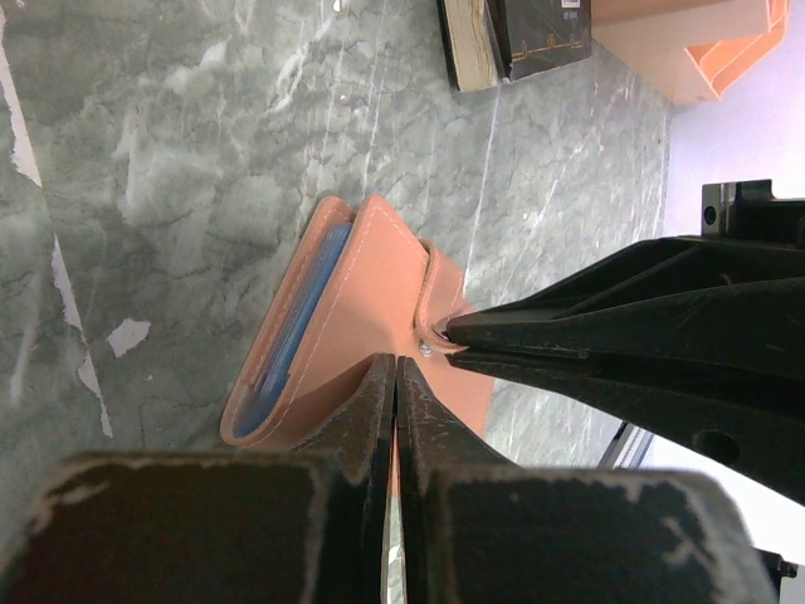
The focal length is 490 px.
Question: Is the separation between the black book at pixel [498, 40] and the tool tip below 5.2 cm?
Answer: no

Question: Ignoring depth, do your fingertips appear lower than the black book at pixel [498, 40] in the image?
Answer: yes

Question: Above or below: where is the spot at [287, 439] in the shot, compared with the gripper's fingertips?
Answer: below

